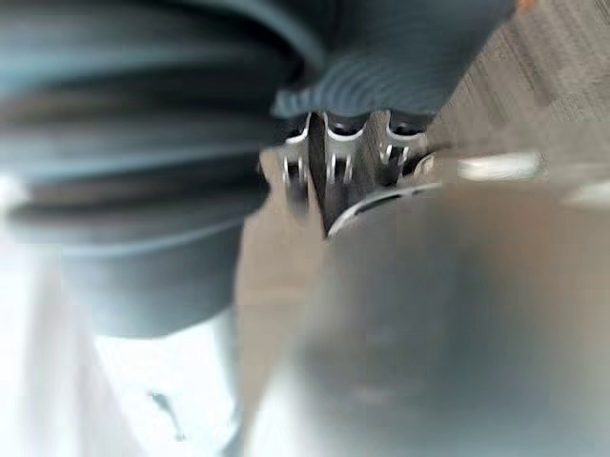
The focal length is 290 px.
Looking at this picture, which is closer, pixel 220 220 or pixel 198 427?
pixel 220 220

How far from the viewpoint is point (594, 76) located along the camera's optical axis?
0.520m

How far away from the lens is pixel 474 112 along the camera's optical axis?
1.981 feet

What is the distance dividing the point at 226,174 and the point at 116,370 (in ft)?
0.201

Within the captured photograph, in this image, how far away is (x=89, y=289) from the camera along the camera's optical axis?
0.064 m

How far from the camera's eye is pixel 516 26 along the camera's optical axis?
22.49 inches

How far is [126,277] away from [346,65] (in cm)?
7.3

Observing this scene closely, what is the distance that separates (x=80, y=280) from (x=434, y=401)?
0.342 feet

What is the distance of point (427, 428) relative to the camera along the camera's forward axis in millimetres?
87

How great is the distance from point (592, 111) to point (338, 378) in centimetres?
73.7

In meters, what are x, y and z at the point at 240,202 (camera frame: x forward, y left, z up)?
(0.064, 0.013, 0.008)

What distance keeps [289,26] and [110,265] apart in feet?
0.191

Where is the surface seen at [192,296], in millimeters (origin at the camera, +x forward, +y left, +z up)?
(70, 25, -14)

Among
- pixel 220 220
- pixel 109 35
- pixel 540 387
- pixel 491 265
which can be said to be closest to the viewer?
pixel 109 35

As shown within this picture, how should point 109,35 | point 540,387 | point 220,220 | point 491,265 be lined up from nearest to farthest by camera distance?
point 109,35 < point 220,220 < point 540,387 < point 491,265

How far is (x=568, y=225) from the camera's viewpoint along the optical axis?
0.116 meters

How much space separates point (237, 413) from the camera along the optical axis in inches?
4.17

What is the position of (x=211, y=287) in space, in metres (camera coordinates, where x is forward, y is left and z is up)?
(0.072, 0.022, -0.012)

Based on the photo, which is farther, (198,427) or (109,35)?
(198,427)

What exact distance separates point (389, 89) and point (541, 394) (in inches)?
4.00

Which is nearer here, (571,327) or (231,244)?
(231,244)

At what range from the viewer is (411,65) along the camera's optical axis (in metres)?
0.074

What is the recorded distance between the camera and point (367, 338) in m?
0.112
